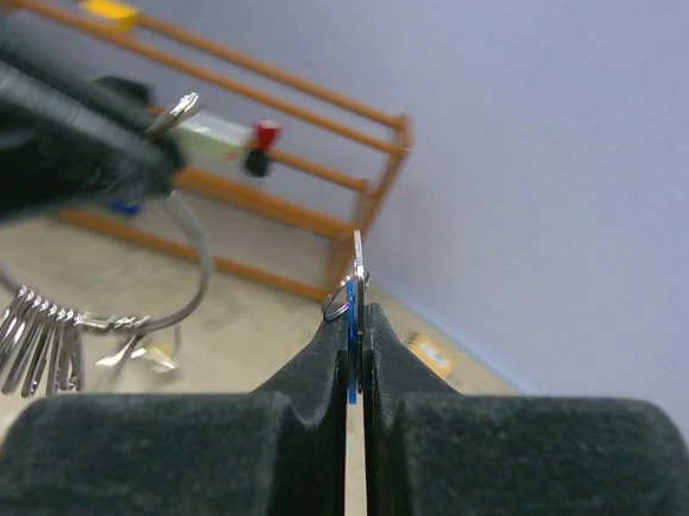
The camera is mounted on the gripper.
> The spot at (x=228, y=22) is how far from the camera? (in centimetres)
82.7 centimetres
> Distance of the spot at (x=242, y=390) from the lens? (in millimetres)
585 millimetres
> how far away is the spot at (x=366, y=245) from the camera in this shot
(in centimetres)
86.0 centimetres
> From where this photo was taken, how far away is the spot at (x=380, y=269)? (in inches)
34.0 inches
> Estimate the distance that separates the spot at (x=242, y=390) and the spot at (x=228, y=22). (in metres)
0.637 metres
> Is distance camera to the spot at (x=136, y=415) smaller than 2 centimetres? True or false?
False
